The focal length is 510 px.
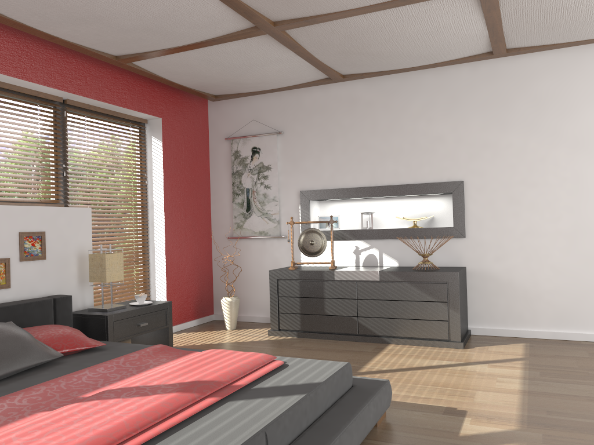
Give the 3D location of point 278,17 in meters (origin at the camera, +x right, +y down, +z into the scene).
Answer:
(-0.12, -1.35, 3.38)

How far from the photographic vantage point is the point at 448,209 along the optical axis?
4.90m

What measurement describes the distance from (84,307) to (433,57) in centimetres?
339

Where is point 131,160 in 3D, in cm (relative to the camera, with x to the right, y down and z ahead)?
(-156, -58, 486)

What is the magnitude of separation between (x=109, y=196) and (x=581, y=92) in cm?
410

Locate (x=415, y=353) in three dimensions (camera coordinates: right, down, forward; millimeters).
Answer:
(915, 1009, 3968)

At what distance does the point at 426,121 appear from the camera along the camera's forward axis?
4.73 m

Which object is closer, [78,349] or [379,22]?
[78,349]

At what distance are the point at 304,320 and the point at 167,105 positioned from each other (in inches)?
97.9

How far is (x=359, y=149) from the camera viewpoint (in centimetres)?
500

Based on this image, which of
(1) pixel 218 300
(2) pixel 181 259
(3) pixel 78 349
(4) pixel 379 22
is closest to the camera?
(3) pixel 78 349

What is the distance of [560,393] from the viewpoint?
2.94 m

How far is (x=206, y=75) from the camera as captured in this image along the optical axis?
4.42m

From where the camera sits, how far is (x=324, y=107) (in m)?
5.15

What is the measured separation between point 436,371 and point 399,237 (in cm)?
162

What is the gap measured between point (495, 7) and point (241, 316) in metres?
3.77

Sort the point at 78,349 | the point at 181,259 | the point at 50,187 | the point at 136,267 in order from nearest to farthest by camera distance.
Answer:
the point at 78,349 < the point at 50,187 < the point at 136,267 < the point at 181,259

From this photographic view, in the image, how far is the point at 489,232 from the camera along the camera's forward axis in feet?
14.8

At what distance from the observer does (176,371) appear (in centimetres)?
232

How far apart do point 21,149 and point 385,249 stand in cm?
318

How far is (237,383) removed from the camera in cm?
222

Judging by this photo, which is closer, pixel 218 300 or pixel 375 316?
pixel 375 316

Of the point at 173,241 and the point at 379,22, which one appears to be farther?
the point at 173,241
